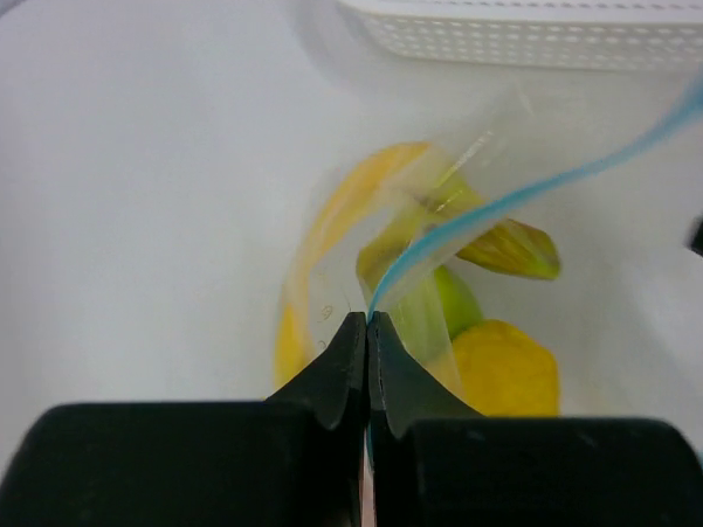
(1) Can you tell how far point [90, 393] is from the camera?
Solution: about 37.1 cm
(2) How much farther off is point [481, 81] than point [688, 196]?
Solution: about 4.7 cm
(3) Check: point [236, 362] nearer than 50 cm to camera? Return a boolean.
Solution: true
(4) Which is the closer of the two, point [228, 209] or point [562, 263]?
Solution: point [562, 263]
